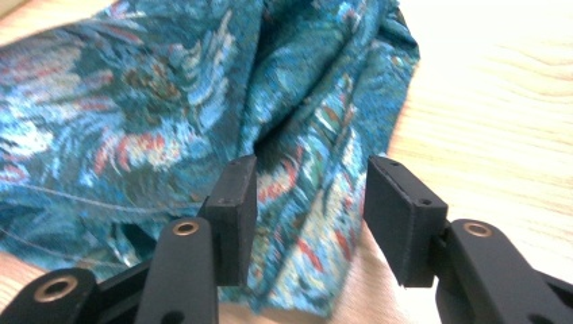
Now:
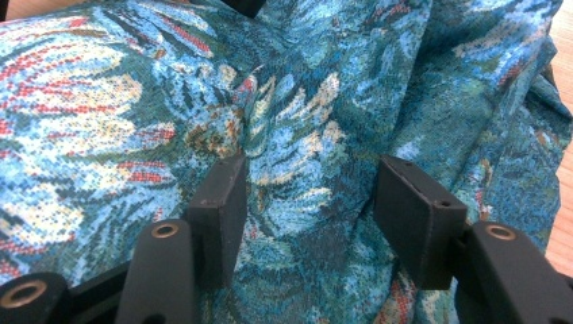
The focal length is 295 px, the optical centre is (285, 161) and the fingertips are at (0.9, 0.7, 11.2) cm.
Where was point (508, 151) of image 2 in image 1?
[373, 73]
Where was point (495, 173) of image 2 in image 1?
[359, 85]
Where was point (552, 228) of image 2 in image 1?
[399, 115]
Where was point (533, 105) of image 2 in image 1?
[389, 40]
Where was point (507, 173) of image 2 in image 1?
[373, 87]
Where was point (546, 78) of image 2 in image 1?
[396, 20]
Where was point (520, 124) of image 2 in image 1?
[381, 54]
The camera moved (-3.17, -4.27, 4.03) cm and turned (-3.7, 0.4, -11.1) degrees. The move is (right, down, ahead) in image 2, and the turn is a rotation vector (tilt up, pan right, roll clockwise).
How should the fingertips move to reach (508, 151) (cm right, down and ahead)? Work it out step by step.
In image 1: (373, 73)
Lens distortion: small
Corrected for the turn = (373, 73) rotated by (3.7, -0.4, 11.1) degrees = (390, 71)
Parallax in x = 390 − 508 = -118 px
Pixels from centre = 390 − 285 = 105 px
Depth = (focal length × move right − pixels from centre × move ahead) ÷ parallax = (295 × (-3.17) − 105 × 4.03) ÷ (-118) = (-935.15 − 423.15) ÷ (-118) = -1358.3 ÷ (-118) = 11.5 cm
Right of the camera = (x − centre x) × depth ÷ focal length = (508 − 285) × 11.5 ÷ 295 = 8.7 cm
Down from the camera = (y − centre y) × depth ÷ focal length = (151 − 161) × 11.5 ÷ 295 = -0.4 cm
From the fingertips = (right, down, depth) − fingertips = (8.7, -0.4, 11.5) − (0.9, 0.7, 11.2) = (7.8, -1.1, 0.3) cm
Is that point where the fingertips would close? no
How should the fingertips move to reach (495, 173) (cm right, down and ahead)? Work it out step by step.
In image 1: (359, 85)
Lens distortion: small
Corrected for the turn = (359, 85) rotated by (3.7, -0.4, 11.1) degrees = (373, 80)
Parallax in x = 373 − 495 = -122 px
Pixels from centre = 373 − 285 = 88 px
Depth = (focal length × move right − pixels from centre × move ahead) ÷ parallax = (295 × (-3.17) − 88 × 4.03) ÷ (-122) = (-935.15 − 354.64) ÷ (-122) = -1289.79 ÷ (-122) = 10.6 cm
Right of the camera = (x − centre x) × depth ÷ focal length = (495 − 285) × 10.6 ÷ 295 = 7.5 cm
Down from the camera = (y − centre y) × depth ÷ focal length = (173 − 161) × 10.6 ÷ 295 = 0.4 cm
From the fingertips = (right, down, depth) − fingertips = (7.5, 0.4, 10.6) − (0.9, 0.7, 11.2) = (6.6, -0.3, -0.6) cm
Is that point where the fingertips would close? no
